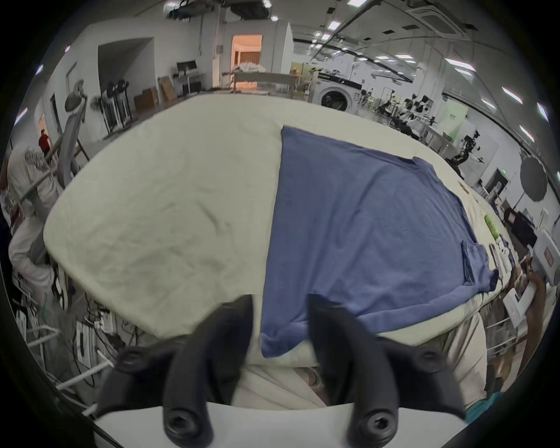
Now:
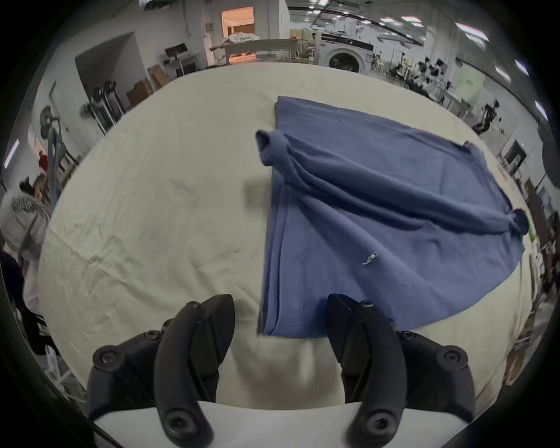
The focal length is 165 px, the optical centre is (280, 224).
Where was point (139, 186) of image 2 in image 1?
[206, 154]
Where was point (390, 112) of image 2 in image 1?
[359, 141]
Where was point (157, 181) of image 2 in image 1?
[221, 154]
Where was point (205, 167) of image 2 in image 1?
[252, 153]
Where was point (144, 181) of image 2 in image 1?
[210, 153]
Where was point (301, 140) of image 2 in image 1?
[301, 150]
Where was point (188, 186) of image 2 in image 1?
[244, 159]
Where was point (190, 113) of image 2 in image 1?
[229, 124]
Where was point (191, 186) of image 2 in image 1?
[246, 159]
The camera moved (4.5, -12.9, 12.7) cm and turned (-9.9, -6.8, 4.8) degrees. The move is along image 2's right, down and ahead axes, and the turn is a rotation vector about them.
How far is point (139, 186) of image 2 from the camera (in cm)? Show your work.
Match in image 1: (206, 154)
Lens distortion: too large to triangulate
Depth ≈ 14.9 cm
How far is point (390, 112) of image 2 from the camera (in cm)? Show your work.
Match in image 1: (359, 141)
Lens distortion: too large to triangulate
Depth ≈ 25.8 cm
